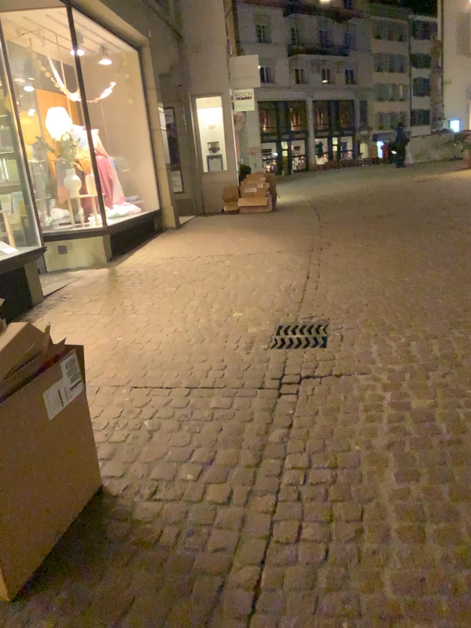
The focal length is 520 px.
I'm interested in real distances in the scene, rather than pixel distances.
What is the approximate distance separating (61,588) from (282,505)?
2.63ft

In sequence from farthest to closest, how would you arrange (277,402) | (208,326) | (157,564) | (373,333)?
1. (208,326)
2. (373,333)
3. (277,402)
4. (157,564)

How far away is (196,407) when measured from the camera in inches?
106

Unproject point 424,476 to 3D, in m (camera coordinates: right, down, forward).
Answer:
(0.71, 0.63, 1.95)

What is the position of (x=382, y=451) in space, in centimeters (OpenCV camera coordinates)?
(61, 59, 213)

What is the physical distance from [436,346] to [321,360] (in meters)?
0.66

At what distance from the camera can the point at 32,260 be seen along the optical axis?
14.9ft

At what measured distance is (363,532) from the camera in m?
1.74

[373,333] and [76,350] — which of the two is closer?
[76,350]

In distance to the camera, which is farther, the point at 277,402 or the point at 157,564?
the point at 277,402

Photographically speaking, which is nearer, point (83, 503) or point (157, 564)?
point (157, 564)

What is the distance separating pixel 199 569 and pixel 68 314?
306cm

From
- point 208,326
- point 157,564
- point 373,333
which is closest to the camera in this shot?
point 157,564

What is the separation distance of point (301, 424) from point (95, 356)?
1.62 m

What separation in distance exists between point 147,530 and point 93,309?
2.83m

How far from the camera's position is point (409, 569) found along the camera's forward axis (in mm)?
1570

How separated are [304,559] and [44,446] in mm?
937

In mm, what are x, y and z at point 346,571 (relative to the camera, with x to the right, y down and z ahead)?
(344, 815, 1604)

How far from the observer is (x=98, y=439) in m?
2.45

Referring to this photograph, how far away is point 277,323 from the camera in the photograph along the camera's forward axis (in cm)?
373

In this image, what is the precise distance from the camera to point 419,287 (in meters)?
4.08

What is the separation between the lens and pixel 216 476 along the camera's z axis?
7.09ft

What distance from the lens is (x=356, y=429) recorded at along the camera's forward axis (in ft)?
7.63
